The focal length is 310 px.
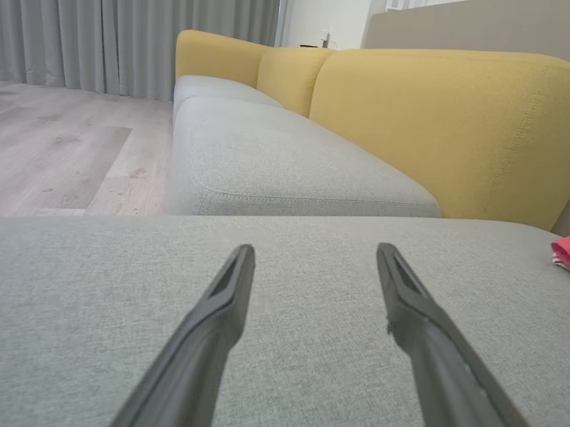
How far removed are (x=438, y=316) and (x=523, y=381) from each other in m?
0.17

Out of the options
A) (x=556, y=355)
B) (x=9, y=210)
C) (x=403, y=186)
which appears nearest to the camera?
(x=556, y=355)

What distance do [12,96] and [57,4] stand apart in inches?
39.12

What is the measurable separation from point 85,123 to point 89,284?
2145 millimetres

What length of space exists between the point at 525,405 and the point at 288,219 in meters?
0.27

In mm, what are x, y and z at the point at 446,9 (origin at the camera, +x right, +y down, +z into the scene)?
(598, -761, 1119)

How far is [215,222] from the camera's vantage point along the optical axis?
0.33m

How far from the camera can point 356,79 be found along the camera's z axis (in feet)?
3.78

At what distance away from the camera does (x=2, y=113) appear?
1899mm

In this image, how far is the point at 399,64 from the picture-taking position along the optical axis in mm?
941

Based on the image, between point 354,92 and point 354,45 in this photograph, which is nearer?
point 354,92

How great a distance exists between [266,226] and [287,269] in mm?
89

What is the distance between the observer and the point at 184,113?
43.91 inches

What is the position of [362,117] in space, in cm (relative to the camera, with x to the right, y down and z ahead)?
(27.0, -33.5, 108.4)

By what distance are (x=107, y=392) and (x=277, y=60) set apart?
7.234ft

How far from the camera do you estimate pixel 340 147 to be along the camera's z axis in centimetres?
85.1

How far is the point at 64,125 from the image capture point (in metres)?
1.86

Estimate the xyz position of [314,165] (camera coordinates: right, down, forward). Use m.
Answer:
(0.061, -0.097, 0.637)

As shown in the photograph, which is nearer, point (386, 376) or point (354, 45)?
point (386, 376)

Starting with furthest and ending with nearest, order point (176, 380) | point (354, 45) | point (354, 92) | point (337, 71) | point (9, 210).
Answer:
1. point (354, 45)
2. point (337, 71)
3. point (354, 92)
4. point (9, 210)
5. point (176, 380)

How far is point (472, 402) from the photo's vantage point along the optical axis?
50mm

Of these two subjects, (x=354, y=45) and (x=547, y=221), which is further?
(x=354, y=45)

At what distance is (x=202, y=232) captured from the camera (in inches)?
11.64
